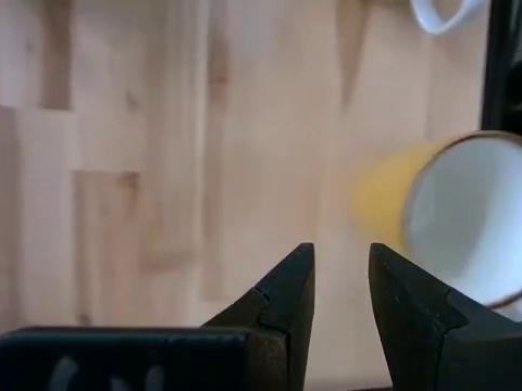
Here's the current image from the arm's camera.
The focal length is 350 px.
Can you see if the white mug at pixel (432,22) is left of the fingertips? No
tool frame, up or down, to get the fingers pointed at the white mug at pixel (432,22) Up
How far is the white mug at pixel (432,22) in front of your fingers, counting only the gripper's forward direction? 19.2cm
